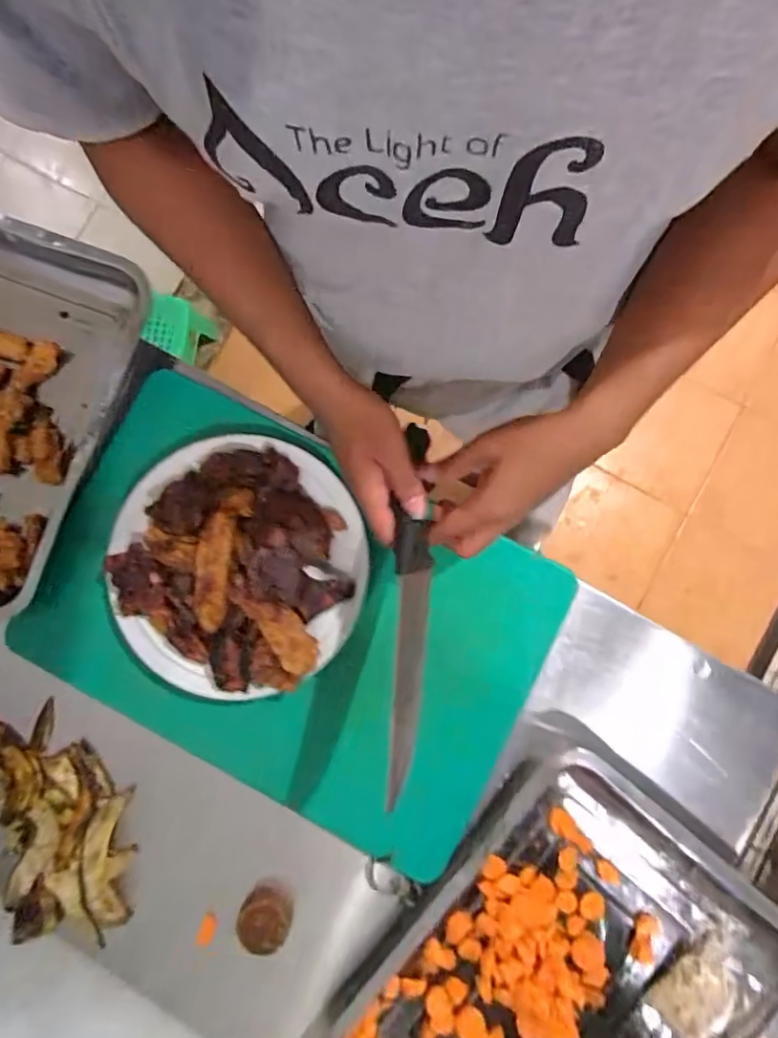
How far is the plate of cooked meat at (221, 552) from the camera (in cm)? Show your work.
Opposite edges: (241, 433), (241, 701)
Real size across the view ~ 22.6 cm
Apparent size = 701 - 433 = 268 px
Focal length ~ 550 px
Distance from the camera = focal length * real size / apparent size = 550 * 22.6 / 268 = 46.4 cm
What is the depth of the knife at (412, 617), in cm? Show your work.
Opposite edges: (410, 424), (400, 794)
Real size across the view ~ 26.3 cm
Apparent size = sqrt((410 - 400)**2 + (794 - 424)**2) = 370 px
Distance from the camera = focal length * real size / apparent size = 550 * 26.3 / 370 = 39.1 cm
